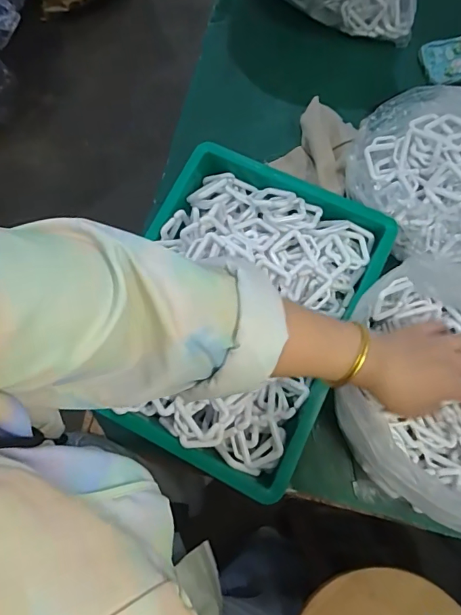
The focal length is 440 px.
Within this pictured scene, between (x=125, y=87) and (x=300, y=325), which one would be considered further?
(x=125, y=87)

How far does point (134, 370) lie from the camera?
11.73 inches

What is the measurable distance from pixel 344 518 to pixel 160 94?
152.7 cm

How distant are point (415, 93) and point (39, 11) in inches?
69.43

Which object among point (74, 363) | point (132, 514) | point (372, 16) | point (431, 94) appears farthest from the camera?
point (372, 16)

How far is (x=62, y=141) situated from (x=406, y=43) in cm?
138.5

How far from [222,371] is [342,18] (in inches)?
23.95

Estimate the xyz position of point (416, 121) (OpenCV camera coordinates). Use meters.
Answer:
(0.231, -0.231, 0.528)

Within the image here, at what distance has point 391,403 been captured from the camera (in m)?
0.396

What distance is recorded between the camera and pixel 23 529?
0.615ft

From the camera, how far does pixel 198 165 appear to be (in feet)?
1.822

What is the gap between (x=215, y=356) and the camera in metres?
0.305

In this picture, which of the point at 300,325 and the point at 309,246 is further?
the point at 309,246

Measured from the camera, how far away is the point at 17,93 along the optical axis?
156.5 centimetres

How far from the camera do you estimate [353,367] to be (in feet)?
1.176

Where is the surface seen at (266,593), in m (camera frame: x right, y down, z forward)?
(0.063, 0.476, 0.758)

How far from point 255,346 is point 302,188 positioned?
0.288m

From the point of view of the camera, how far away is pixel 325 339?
1.175 feet

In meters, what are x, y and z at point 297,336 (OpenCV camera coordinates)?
(0.054, 0.023, 0.355)

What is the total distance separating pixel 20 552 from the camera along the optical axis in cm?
18.1

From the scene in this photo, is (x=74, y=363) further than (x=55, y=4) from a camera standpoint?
No

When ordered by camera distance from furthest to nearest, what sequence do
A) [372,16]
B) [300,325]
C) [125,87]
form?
1. [125,87]
2. [372,16]
3. [300,325]

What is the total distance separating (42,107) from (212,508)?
148.1 centimetres
